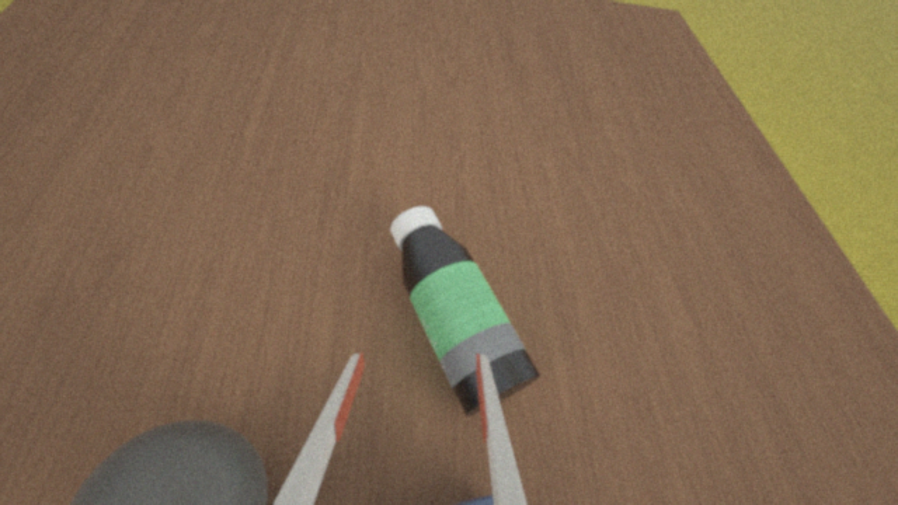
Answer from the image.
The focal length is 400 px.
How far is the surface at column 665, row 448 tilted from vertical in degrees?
90 deg.
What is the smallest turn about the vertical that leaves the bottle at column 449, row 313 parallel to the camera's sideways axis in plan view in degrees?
64 deg.
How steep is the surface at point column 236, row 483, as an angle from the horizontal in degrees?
55 deg.
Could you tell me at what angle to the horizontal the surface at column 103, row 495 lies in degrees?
23 deg.
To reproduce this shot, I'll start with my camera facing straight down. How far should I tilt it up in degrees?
34 deg.
